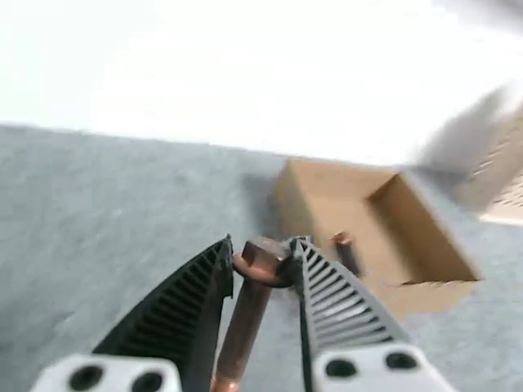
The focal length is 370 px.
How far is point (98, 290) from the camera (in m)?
0.271
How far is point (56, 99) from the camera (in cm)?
38.1
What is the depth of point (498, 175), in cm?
53.0
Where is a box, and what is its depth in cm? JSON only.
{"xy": [417, 271], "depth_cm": 41.2}
